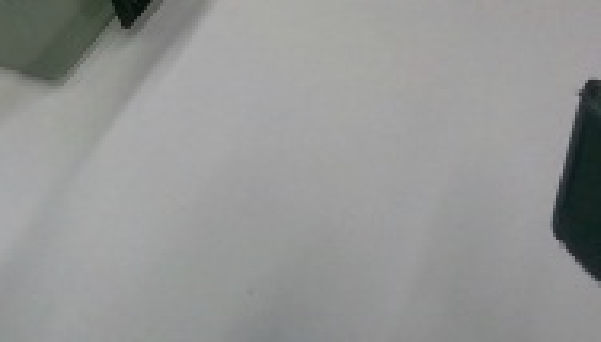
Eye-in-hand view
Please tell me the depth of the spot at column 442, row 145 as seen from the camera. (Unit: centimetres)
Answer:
Depth: 16.3 cm.
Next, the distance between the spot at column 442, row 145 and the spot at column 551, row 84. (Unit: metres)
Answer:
Straight line: 0.032 m.
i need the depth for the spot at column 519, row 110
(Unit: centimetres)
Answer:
The spot at column 519, row 110 sits about 16.8 cm away.
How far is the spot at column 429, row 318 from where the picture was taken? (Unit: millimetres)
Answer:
Around 138 mm.
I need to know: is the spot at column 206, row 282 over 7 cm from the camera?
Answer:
Yes.
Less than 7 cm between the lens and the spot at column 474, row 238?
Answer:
No.
